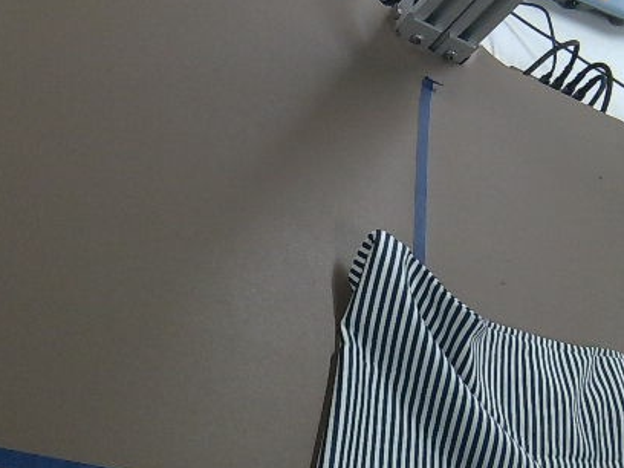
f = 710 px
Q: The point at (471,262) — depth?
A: 528 mm
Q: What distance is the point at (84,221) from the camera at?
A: 400 mm
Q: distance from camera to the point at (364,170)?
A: 515 mm
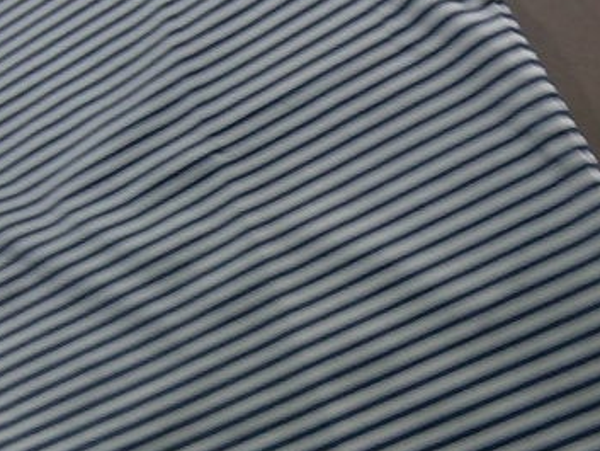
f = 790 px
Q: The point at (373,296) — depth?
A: 244 mm
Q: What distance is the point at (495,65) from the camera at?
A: 237 mm
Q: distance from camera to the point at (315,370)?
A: 248 mm
